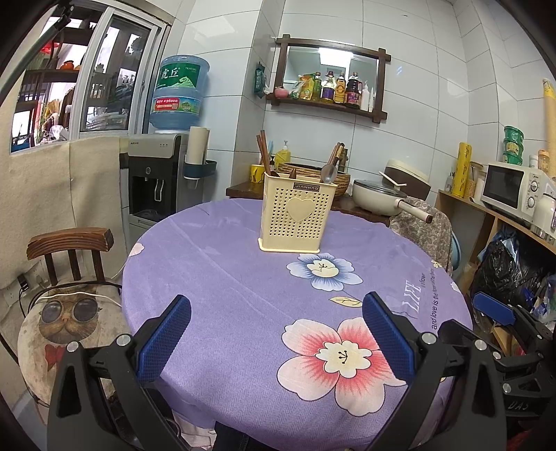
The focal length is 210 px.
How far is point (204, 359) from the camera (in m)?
0.185
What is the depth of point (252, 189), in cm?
103.8
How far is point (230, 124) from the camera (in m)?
0.948
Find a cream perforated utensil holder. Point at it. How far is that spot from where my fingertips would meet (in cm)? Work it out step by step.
Where the fingertips would meet: pixel (277, 289), depth ≈ 13.1 cm
Cream perforated utensil holder: pixel (296, 205), depth ≈ 40.9 cm
Ahead = object depth - fingertip depth = 40.9 - 13.1 = 27.8 cm
Right of the fingertips ≈ 3.7 cm
Down from the fingertips ≈ -8.9 cm
Distance = √(ahead² + right² + down²) = √(27.8² + 3.7² + (-8.9)²) = 29.4 cm
